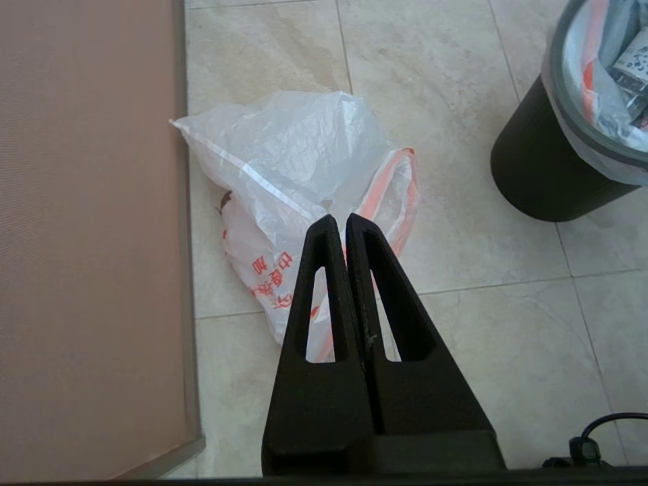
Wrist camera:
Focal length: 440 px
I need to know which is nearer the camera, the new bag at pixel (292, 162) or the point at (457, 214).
new bag at pixel (292, 162)
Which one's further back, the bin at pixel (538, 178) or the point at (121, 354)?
bin at pixel (538, 178)
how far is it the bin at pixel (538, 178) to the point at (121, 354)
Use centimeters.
61.5
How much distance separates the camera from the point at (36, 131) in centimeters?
34.1
